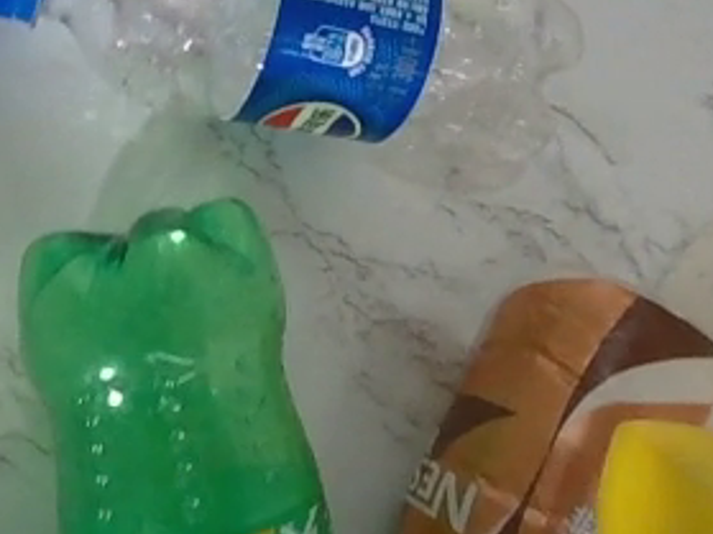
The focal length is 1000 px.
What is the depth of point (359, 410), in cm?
28.5
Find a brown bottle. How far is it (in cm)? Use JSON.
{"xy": [527, 519], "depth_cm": 23.8}
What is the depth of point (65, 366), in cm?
21.0
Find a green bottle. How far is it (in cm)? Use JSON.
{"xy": [182, 496], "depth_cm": 20.4}
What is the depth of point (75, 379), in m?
0.209
